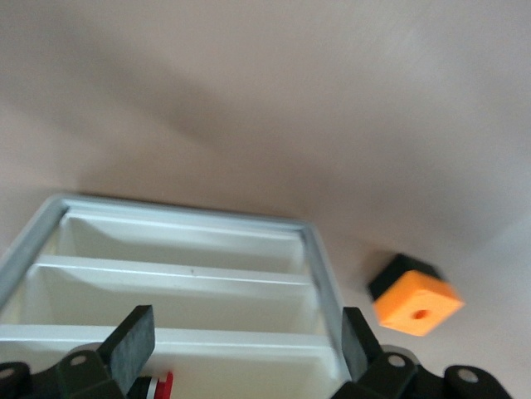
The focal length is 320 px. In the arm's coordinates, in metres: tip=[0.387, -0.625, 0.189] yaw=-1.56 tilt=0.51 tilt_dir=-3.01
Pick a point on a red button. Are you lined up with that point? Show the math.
Red button: pixel (165, 386)
Going straight down, the gripper lands at: (242, 153)
Gap right in the picture ≈ -0.069 m
Gap up in the picture ≈ -0.108 m
Picture right, in the arm's axes = (cos(yaw), sin(yaw)) = (cos(-1.56), sin(-1.56)) = (0.011, -1.000)
Picture up, in the arm's axes = (-sin(yaw), cos(yaw)) = (1.000, 0.011)
Move = gap right × picture right + gap up × picture up = -0.069 × (0.011, -1.000) + (-0.108) × (1.000, 0.011) = (-0.109, 0.068) m
Goal = tip + move = (0.387, -0.625) + (-0.109, 0.068) = (0.278, -0.557) m
Length of the move = √((-0.109)² + 0.068²) = 0.128 m
Lined up (within 0.02 m)? 0.128 ≥ 0.02, so no
